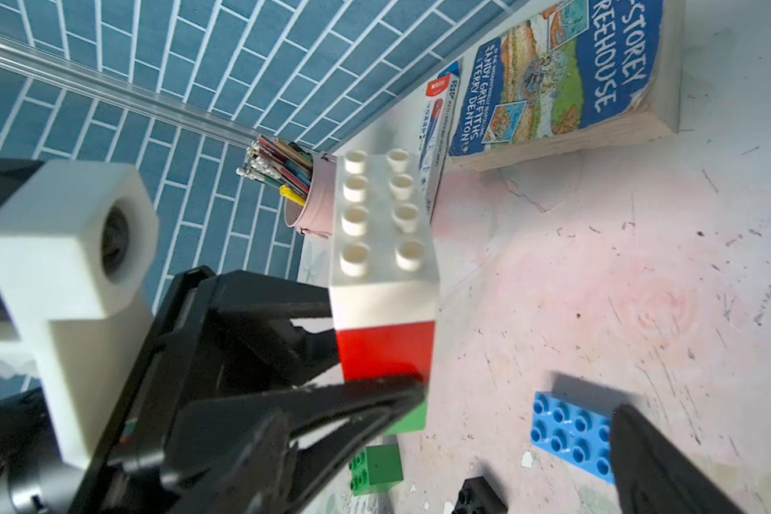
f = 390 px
Q1. Which way do you tap the pen packet at 435,129, right or left in this view, to open the gap between it and the paperback at 571,63?
A1. left

Q2. Relative to the paperback at 571,63, does the pen packet at 435,129 belong to the background or the foreground of the shot?
A2. the background

Q3. If this scene were split into depth-ordered layers for compositing, would the layer for the paperback at 571,63 sit above the layer for the pen packet at 435,129?
A3. yes

Q4. If the gripper shifted slightly left, as seen from its camera, would its distance to the paperback at 571,63 become larger or smaller?
A4. larger

